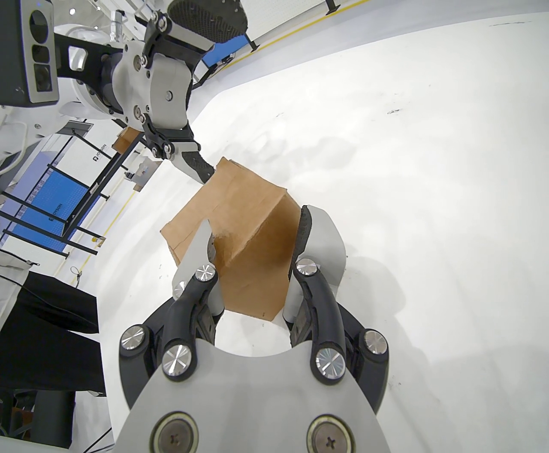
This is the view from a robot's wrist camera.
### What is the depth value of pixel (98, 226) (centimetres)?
268.8 cm

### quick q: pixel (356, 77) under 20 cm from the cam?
No

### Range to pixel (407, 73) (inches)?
7.9 in

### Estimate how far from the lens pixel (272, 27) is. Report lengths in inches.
96.7 in

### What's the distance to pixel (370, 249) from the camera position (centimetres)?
14.7 cm

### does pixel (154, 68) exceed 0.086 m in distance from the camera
Yes

